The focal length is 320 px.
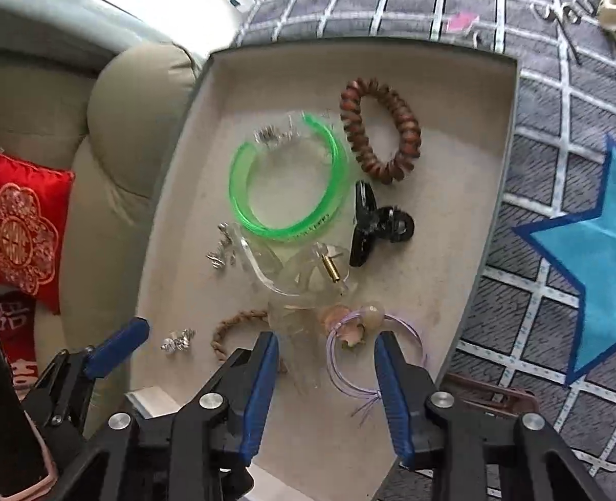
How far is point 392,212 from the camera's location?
14.4 centimetres

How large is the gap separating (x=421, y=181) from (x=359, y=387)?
11.7cm

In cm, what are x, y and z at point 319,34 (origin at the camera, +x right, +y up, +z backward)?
(0.6, 16.3, -19.7)

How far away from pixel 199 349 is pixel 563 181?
0.261 m

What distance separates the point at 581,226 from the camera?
115 mm

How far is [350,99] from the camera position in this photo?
0.153 metres

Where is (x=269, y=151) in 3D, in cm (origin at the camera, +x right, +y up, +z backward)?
(-2.5, 6.5, -20.0)

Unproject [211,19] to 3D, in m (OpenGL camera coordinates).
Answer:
(-0.350, 0.815, -0.853)

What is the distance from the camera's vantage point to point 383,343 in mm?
108

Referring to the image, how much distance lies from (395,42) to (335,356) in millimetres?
177

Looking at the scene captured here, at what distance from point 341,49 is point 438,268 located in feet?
0.448

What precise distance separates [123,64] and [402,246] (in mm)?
627

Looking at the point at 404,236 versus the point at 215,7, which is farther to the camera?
the point at 215,7

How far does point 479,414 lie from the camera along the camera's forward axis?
7.1 centimetres

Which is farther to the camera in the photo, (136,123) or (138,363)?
(136,123)

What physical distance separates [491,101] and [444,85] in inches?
1.09

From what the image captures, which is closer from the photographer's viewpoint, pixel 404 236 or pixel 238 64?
pixel 404 236

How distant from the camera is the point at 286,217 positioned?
19.0cm

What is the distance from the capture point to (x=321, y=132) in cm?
16.9

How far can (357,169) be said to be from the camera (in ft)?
0.552

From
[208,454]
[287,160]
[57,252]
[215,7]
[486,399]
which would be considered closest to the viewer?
[208,454]

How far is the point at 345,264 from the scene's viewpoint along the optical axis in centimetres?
17.0

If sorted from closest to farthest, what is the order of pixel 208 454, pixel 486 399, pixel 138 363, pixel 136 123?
pixel 208 454 < pixel 486 399 < pixel 138 363 < pixel 136 123
